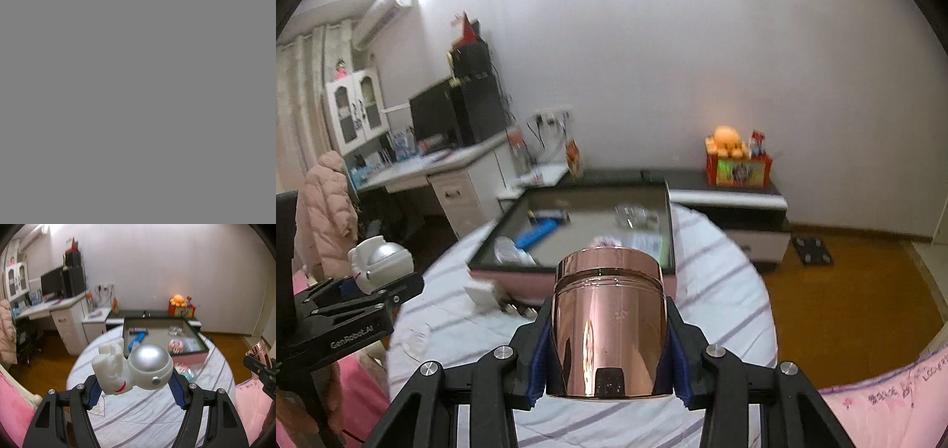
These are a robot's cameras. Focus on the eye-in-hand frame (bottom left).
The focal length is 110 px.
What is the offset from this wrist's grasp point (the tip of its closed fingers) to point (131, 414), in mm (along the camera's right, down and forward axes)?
(-9, 137, 62)

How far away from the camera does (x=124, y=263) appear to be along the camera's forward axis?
107.0 centimetres

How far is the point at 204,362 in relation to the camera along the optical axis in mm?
304

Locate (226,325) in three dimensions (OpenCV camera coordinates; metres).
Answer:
(1.761, -0.239, 1.493)

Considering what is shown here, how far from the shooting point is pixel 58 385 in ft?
2.942

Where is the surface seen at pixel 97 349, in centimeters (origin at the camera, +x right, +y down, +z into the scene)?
(-13.5, 4.4, 36.4)

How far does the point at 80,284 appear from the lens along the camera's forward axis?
1.069 meters

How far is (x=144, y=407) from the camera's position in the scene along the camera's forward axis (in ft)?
0.679

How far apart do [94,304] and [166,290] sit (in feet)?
3.230

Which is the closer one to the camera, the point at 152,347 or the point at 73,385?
the point at 152,347

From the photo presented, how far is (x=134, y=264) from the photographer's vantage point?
107.8 cm

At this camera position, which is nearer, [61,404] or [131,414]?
[61,404]

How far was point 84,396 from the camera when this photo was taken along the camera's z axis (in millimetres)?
65

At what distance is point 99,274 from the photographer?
3.755 feet

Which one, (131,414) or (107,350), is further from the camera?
(131,414)

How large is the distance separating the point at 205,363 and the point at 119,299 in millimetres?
1291

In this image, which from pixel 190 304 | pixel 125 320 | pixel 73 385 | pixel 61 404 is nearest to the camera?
pixel 61 404

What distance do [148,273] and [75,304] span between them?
0.943 m

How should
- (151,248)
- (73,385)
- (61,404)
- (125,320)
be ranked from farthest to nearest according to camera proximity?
(151,248)
(125,320)
(73,385)
(61,404)

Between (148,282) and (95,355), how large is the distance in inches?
46.89

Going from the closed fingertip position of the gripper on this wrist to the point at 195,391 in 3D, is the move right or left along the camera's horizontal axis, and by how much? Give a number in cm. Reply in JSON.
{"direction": "right", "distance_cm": 4.7}

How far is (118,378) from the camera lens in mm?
71

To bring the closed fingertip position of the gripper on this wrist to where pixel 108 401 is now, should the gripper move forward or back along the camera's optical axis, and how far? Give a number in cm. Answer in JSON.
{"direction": "forward", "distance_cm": 8.8}

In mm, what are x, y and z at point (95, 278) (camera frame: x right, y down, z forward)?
(-532, -771, 1177)

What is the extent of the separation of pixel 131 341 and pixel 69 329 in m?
0.959

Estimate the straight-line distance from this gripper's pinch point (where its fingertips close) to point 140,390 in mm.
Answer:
152

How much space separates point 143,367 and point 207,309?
1.788 metres
